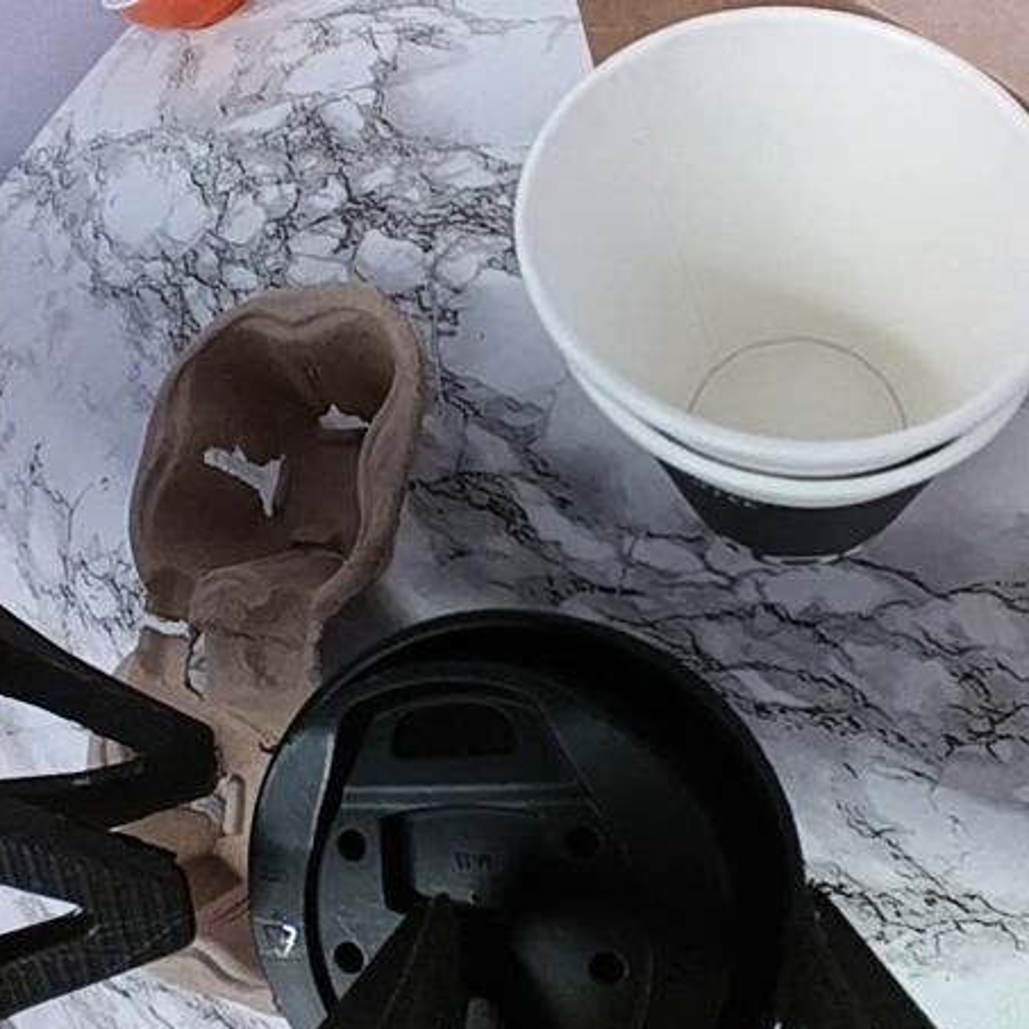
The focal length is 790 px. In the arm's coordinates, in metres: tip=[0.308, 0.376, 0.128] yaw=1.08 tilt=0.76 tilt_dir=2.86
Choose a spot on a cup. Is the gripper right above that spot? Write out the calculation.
Cup: at (800, 232)
Going straight down, the gripper lands at: (621, 936)
Error right in the image ≈ 0.035 m
Error up in the image ≈ 0.136 m
Image right, in the arm's axes = (cos(yaw), sin(yaw)) = (cos(1.08), sin(1.08)) = (0.471, 0.882)
Image up, in the arm's axes = (-sin(yaw), cos(yaw)) = (-0.882, 0.471)
Move = error right × image right + error up × image up = 0.035 × (0.471, 0.882) + 0.136 × (-0.882, 0.471) = (-0.103, 0.095) m
Goal = tip + move = (0.308, 0.376) + (-0.103, 0.095) = (0.205, 0.471) m
Distance to move = √((-0.103)² + 0.095²) = 0.140 m
Lined up (within 0.02 m)? 0.140 ≥ 0.02, so no
